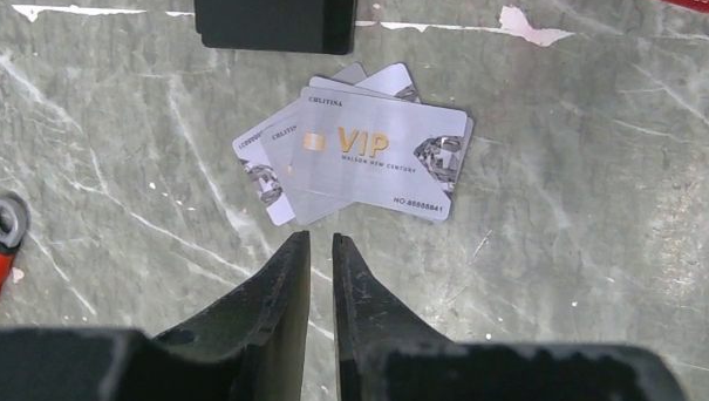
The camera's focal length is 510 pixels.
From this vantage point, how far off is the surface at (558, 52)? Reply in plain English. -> The z-distance from the camera to the surface at (558, 52) is 22.9 cm.
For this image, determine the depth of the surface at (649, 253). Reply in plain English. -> In camera coordinates, the surface at (649, 253) has a depth of 23.3 cm.
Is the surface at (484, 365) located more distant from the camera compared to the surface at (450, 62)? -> no
